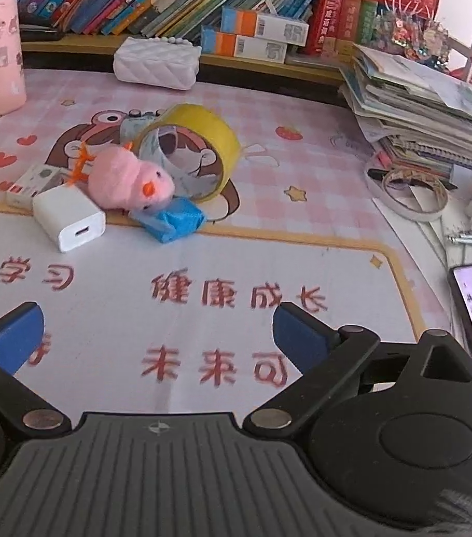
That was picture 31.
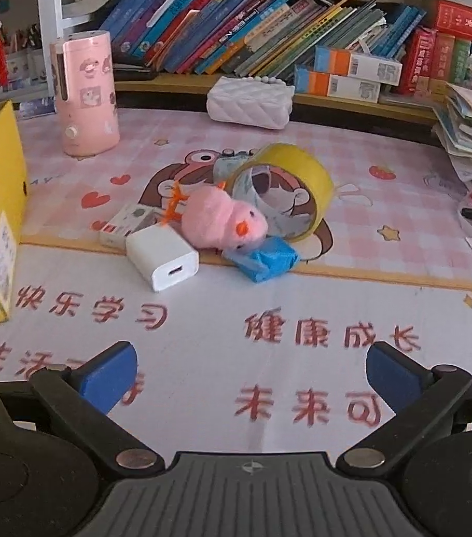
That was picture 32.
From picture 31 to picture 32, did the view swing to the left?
Yes
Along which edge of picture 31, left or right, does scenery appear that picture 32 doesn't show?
Right
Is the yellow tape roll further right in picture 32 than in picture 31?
Yes
